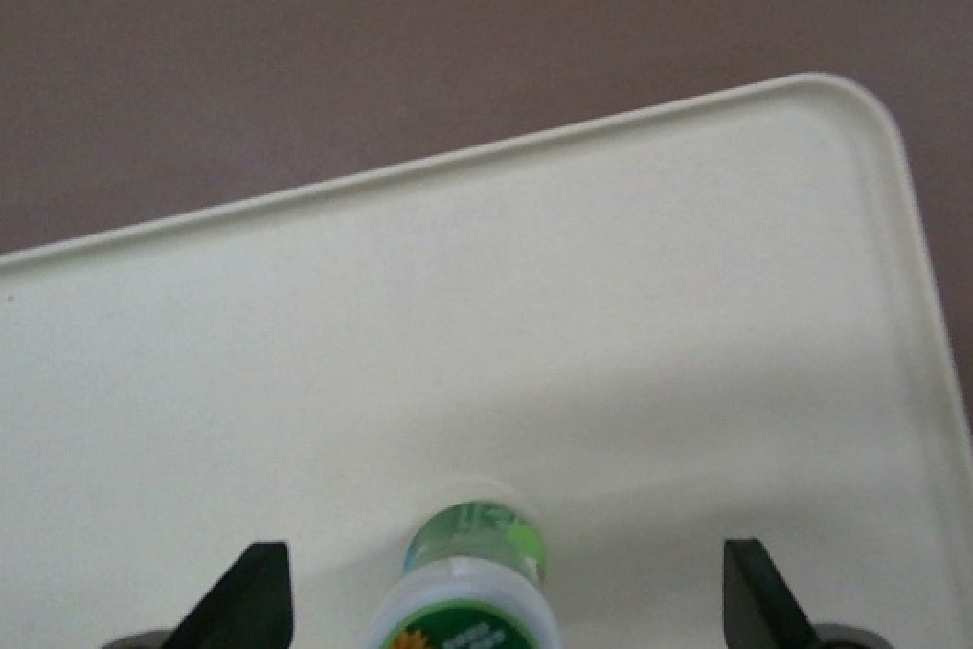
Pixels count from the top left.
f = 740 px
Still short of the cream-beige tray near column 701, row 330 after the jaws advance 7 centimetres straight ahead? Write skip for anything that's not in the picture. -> yes
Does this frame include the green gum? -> yes
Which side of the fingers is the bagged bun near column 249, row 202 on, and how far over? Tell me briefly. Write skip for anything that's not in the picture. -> skip
